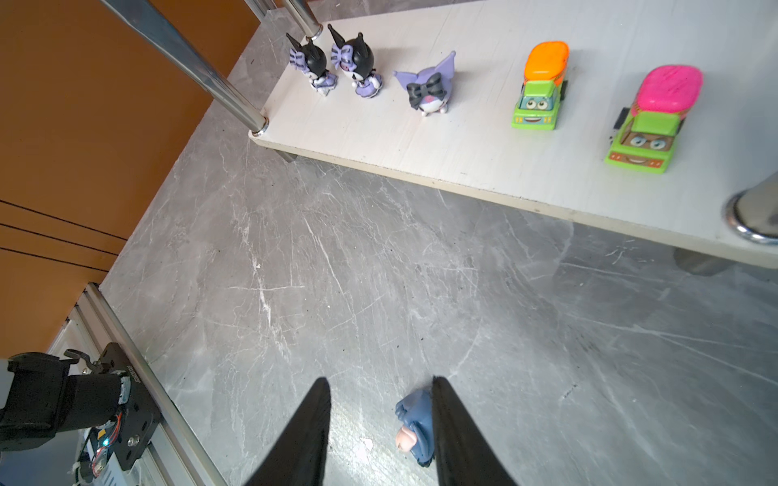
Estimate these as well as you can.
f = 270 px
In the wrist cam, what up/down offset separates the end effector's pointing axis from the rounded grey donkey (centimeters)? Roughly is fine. 13 down
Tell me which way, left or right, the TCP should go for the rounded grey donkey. right
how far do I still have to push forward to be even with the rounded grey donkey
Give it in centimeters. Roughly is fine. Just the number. 7
